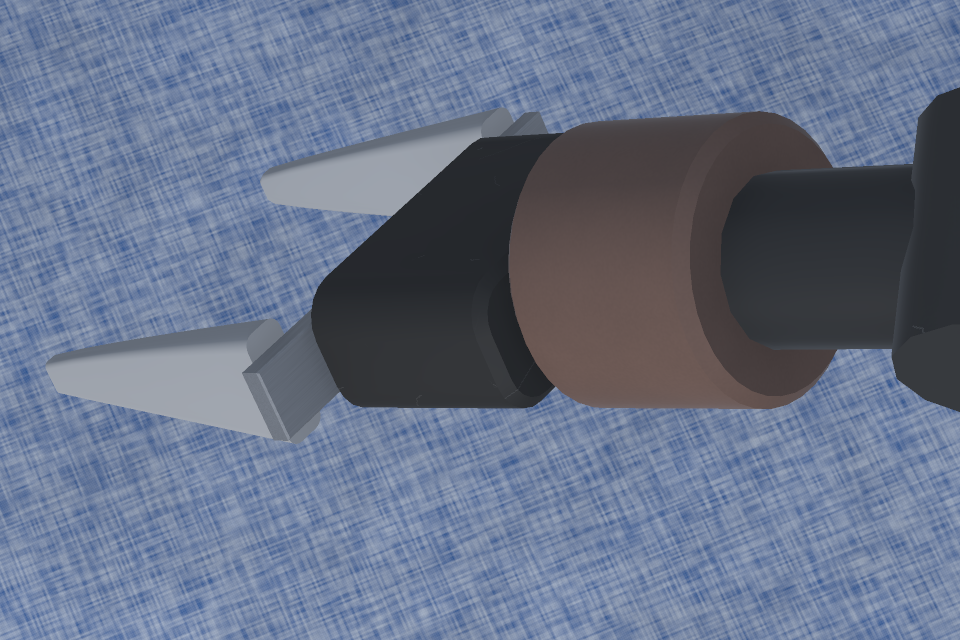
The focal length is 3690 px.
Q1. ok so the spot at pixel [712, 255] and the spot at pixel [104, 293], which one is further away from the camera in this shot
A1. The spot at pixel [104, 293].

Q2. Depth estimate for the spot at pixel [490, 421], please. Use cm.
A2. 131 cm.

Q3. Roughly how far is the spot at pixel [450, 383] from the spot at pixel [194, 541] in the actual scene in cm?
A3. 42 cm.

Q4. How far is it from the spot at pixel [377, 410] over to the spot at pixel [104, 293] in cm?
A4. 11 cm.

